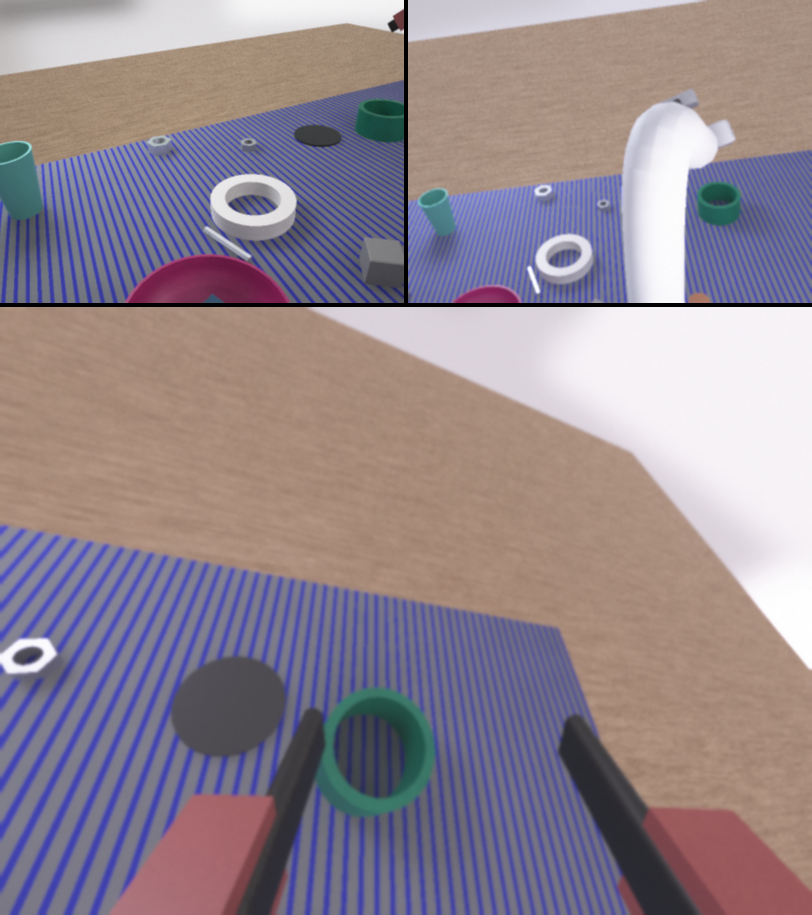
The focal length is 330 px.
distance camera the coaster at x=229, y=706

0.27 m.

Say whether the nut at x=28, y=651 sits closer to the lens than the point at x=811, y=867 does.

Yes.

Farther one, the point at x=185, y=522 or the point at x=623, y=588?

The point at x=623, y=588.

